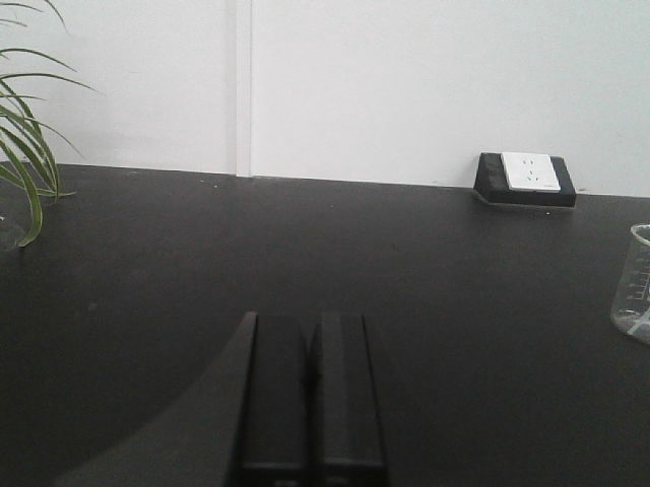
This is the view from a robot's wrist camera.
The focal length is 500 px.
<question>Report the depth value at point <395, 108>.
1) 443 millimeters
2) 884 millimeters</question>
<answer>2) 884 millimeters</answer>
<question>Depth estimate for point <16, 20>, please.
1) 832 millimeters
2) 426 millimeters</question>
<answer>1) 832 millimeters</answer>
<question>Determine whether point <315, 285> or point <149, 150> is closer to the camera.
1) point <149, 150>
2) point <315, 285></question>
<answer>2) point <315, 285></answer>
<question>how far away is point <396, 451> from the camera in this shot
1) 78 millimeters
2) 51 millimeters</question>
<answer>1) 78 millimeters</answer>
